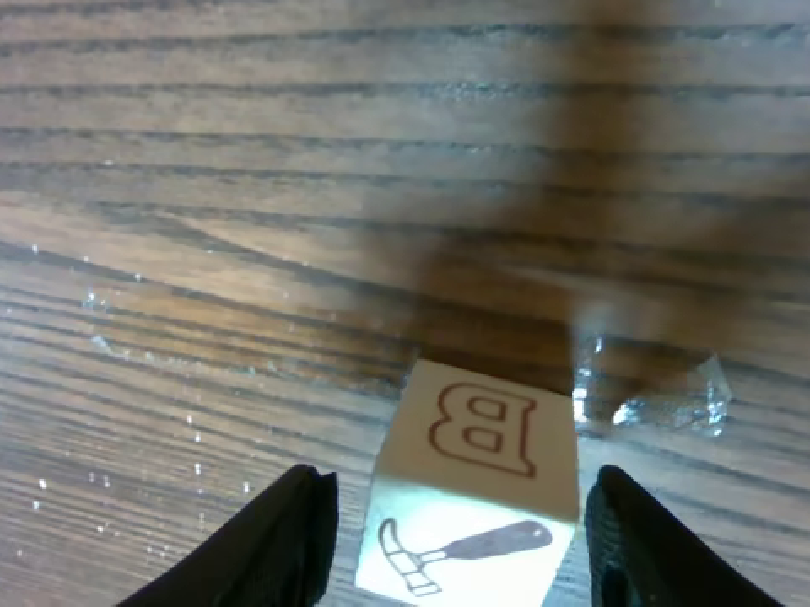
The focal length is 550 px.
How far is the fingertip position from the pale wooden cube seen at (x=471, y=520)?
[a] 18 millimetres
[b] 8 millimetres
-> [a] 18 millimetres
